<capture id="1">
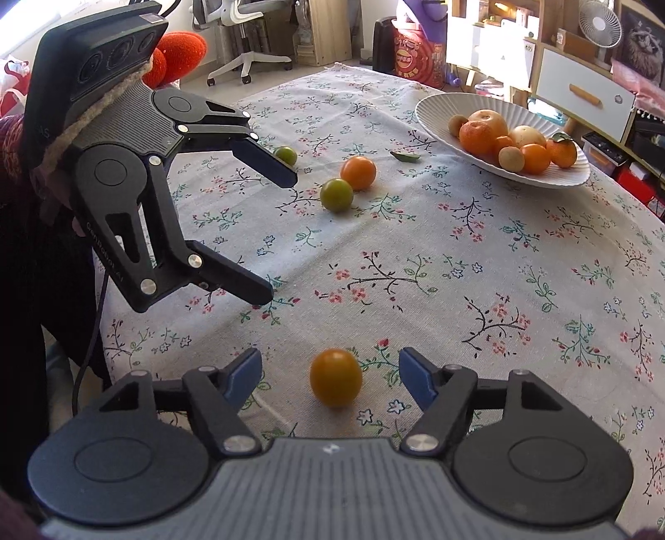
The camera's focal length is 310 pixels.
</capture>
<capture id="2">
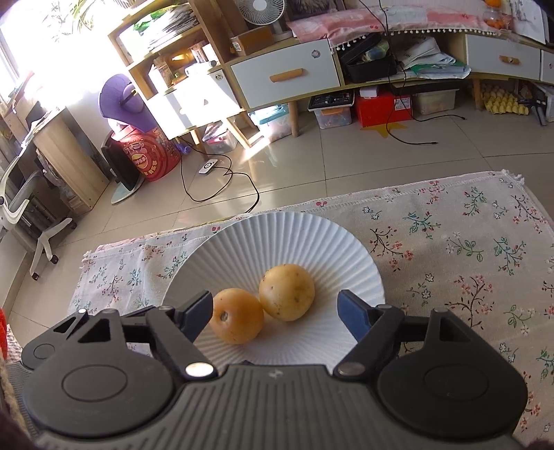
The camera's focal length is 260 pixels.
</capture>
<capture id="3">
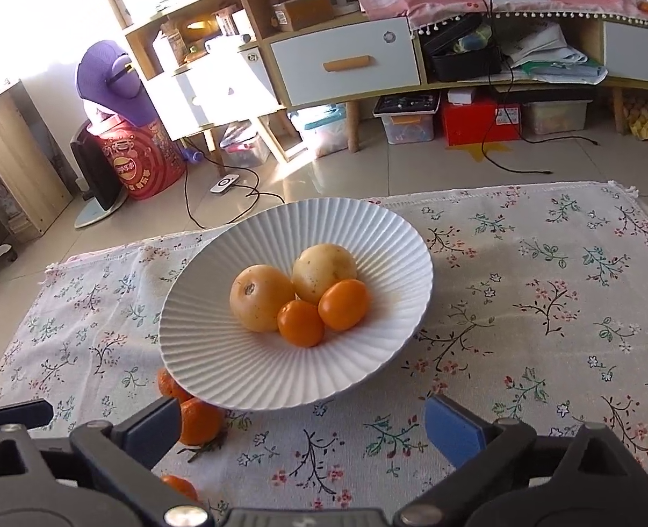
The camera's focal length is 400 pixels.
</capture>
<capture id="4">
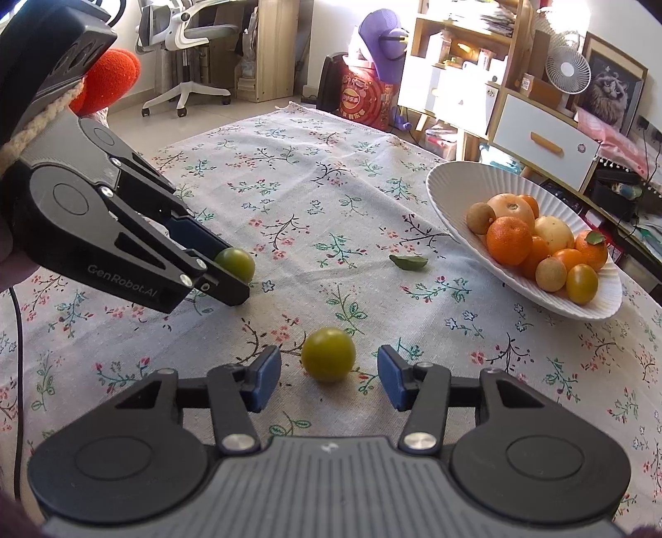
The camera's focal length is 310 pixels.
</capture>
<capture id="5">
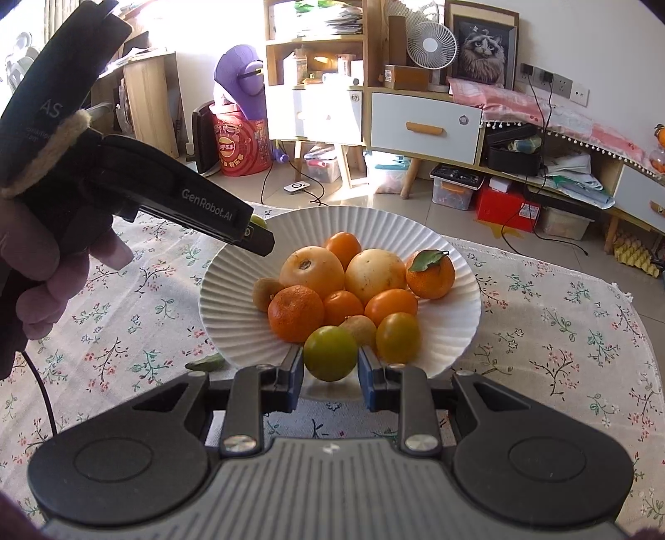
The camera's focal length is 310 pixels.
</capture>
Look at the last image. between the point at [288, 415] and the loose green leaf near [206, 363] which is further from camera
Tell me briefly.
The loose green leaf near [206, 363] is further.
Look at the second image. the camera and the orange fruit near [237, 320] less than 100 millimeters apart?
No
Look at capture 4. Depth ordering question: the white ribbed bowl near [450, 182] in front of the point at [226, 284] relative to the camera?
No
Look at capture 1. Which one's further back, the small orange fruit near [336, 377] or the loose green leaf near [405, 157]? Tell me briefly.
The loose green leaf lies farther out.
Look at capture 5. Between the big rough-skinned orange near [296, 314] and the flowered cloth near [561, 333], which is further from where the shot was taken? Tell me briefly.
That's the flowered cloth.
